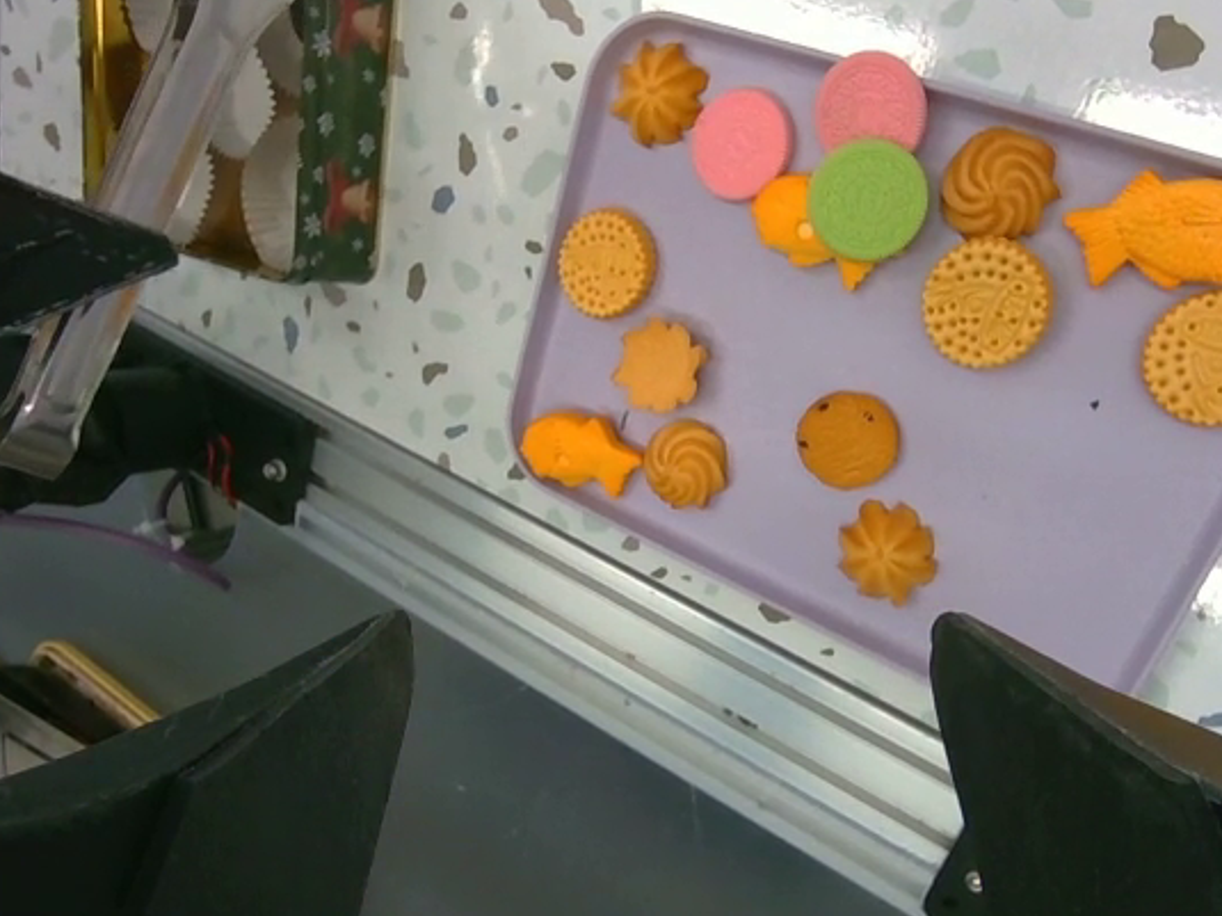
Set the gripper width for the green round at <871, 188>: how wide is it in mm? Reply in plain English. It's about 44 mm across.
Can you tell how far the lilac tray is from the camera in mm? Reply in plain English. It's roughly 346 mm from the lens.
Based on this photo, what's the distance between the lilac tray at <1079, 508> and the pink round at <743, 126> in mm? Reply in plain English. About 203 mm, straight-line.
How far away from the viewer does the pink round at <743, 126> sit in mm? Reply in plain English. 366 mm, roughly.
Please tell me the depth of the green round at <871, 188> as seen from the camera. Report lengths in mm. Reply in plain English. Close to 335 mm.
